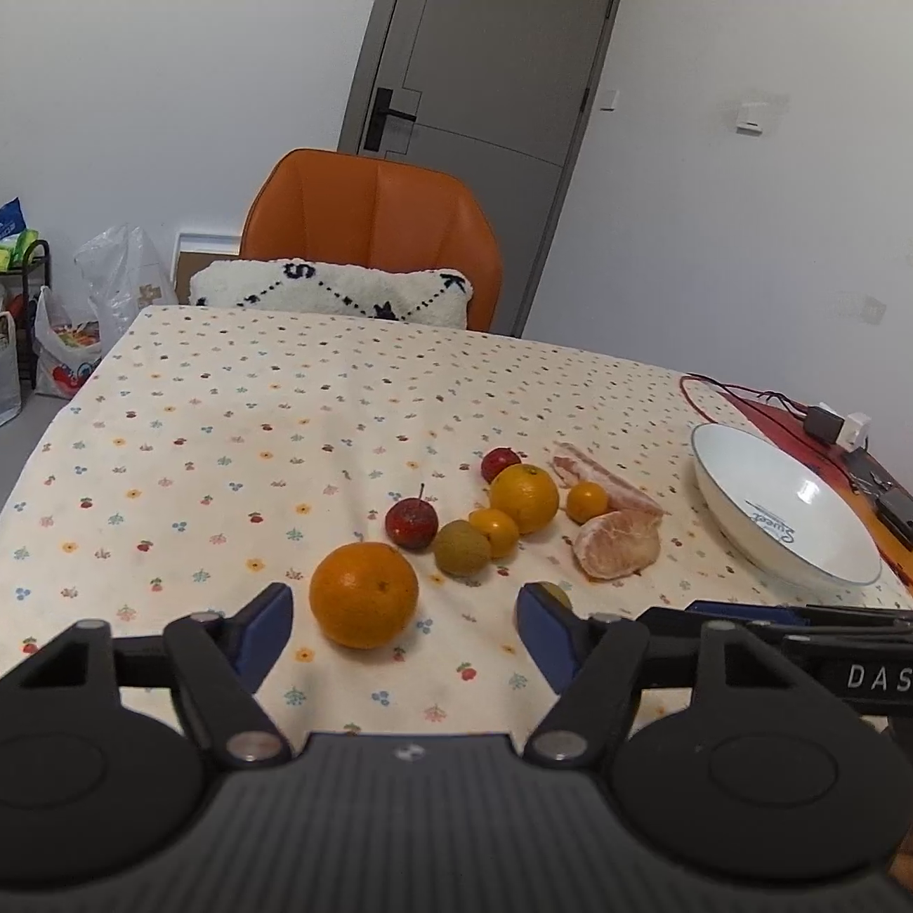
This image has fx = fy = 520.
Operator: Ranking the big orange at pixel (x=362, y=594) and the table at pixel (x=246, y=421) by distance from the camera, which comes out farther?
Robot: The table.
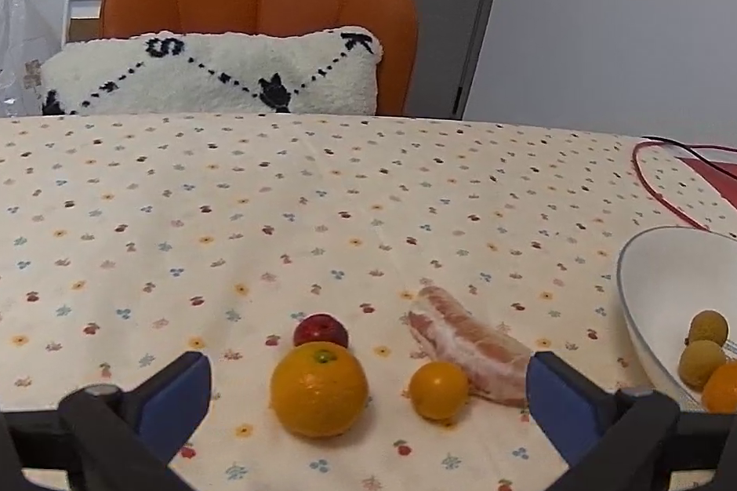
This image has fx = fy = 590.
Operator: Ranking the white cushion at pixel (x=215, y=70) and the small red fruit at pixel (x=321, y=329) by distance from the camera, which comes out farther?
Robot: The white cushion.
